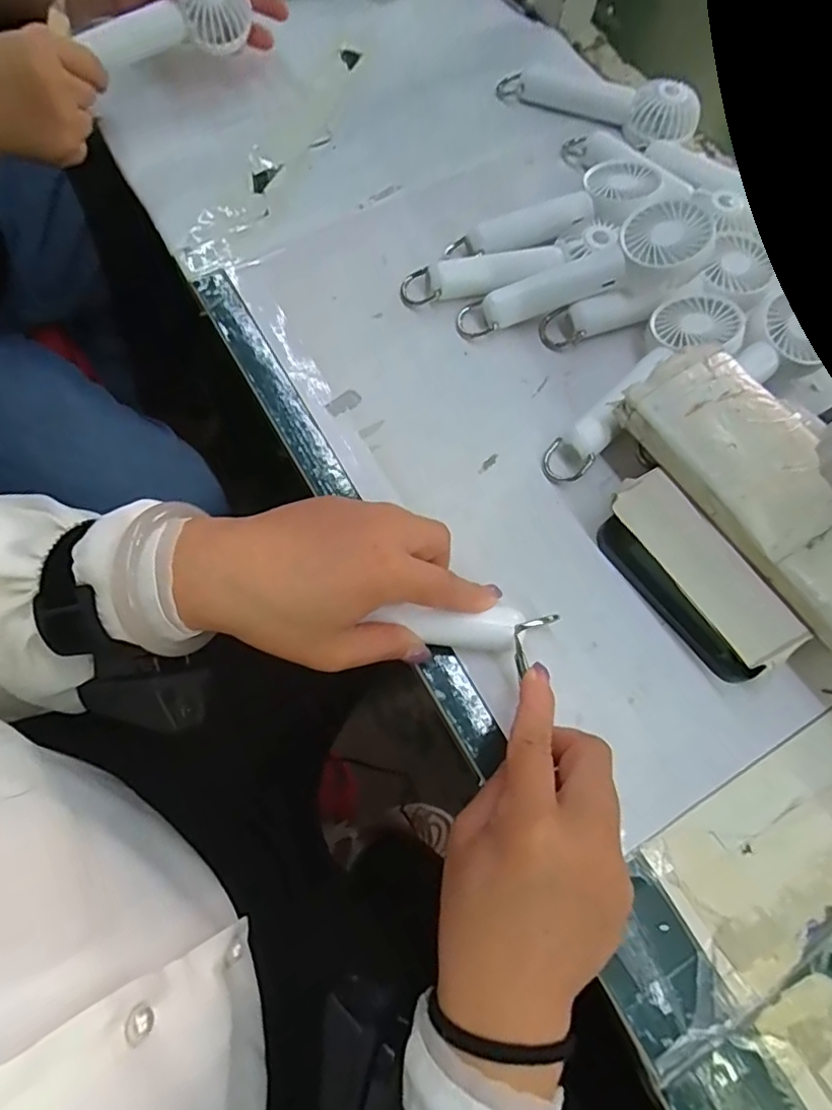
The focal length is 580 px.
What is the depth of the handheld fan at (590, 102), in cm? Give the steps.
Opposite edges: (497, 97), (700, 117)
Actual size ≈ 16.9 cm
Apparent size = √((700 − 497)² + (117 − 97)²) = 204 px
Distance from the camera = focal length × actual size ÷ apparent size = 580 × 16.9 ÷ 204 = 48.0 cm
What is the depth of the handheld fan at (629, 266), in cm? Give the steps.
Opposite edges: (470, 336), (705, 207)
Actual size ≈ 18.1 cm
Apparent size = √((705 − 470)² + (336 − 207)²) = 268 px
Distance from the camera = focal length × actual size ÷ apparent size = 580 × 18.1 ÷ 268 = 39.2 cm
